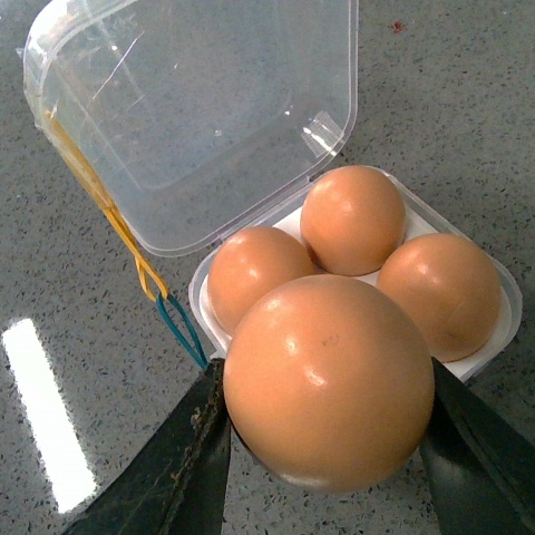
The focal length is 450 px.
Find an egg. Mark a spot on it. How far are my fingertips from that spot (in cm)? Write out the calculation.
Where the fingertips would meet: at (310, 372), depth ≈ 10.0 cm
Egg: at (328, 373), depth ≈ 7.4 cm
Forward = object depth - fingertip depth = 7.4 - 10.0 = -2.6 cm
Right of the fingertips ≈ 0.1 cm
Down from the fingertips ≈ -0.6 cm
Straight-line distance = √(forward² + right² + down²) = √((-2.6)² + 0.1² + (-0.6)²) = 2.7 cm
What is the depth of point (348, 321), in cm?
7.8
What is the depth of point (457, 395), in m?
0.08
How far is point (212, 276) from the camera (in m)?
0.16
